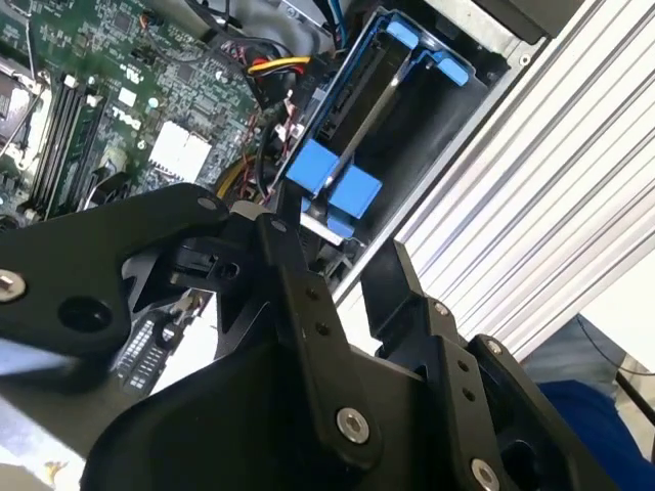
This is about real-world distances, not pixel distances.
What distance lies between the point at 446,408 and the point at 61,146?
1.344ft

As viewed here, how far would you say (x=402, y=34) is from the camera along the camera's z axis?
0.632 ft

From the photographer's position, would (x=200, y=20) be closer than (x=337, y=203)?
No

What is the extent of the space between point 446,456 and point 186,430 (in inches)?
1.70

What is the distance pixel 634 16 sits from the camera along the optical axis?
320 mm

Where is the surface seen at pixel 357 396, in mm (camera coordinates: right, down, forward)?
(5, 26, 70)

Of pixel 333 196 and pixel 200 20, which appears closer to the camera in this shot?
pixel 333 196

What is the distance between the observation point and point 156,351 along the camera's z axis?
1.335ft

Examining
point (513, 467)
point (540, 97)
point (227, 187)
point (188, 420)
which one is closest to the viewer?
point (188, 420)

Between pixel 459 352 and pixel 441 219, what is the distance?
33.1cm

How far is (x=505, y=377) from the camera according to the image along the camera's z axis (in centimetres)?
10.2

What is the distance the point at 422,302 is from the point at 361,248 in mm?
139

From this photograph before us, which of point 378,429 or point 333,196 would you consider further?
point 333,196

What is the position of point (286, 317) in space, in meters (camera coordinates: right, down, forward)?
(-0.008, 0.015, 0.082)

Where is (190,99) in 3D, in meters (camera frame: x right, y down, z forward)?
(-0.118, -0.127, 0.350)

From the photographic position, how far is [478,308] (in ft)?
1.512

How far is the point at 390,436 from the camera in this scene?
7.3 cm

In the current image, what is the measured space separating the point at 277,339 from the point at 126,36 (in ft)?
1.148

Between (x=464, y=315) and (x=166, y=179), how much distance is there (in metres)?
0.352

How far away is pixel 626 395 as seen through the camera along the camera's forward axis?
114.2 centimetres

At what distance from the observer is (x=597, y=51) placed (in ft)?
1.091

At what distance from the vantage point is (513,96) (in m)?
0.353

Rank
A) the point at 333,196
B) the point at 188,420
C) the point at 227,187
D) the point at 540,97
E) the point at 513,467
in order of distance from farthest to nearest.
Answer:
the point at 540,97 → the point at 227,187 → the point at 333,196 → the point at 513,467 → the point at 188,420
